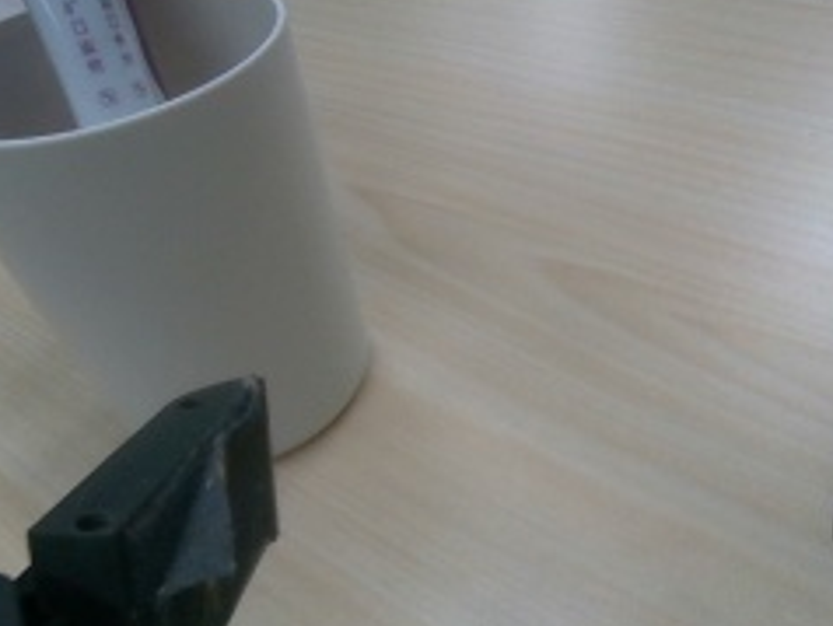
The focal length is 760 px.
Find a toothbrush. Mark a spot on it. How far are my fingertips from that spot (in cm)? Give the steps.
Where the fingertips would meet: pixel (545, 411), depth ≈ 11.2 cm
Toothbrush: pixel (82, 26), depth ≈ 14.4 cm
Ahead = object depth - fingertip depth = 14.4 - 11.2 = 3.2 cm
Right of the fingertips ≈ -8.6 cm
Down from the fingertips ≈ -7.2 cm
Total distance = √(ahead² + right² + down²) = √(3.2² + (-8.6)² + (-7.2)²) = 11.7 cm
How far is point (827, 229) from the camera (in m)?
0.239
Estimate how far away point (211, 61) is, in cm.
18.3
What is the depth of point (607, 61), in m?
0.337
